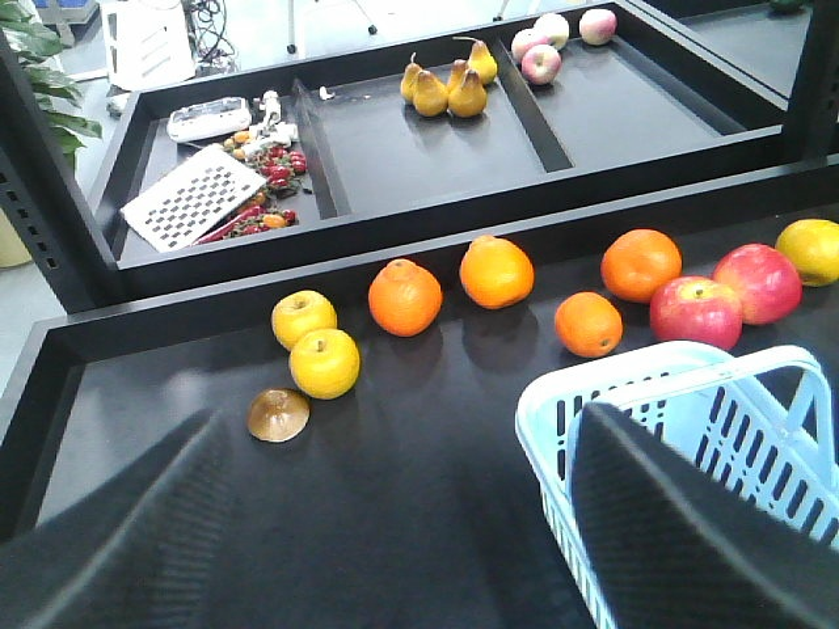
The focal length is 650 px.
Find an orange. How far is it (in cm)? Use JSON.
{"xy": [496, 271], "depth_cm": 79.0}
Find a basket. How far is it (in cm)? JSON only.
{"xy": [747, 439], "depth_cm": 53.1}
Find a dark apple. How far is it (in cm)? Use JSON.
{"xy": [691, 308], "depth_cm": 69.1}
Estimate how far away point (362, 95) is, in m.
1.43
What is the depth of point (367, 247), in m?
0.95
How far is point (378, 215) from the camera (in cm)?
92.7
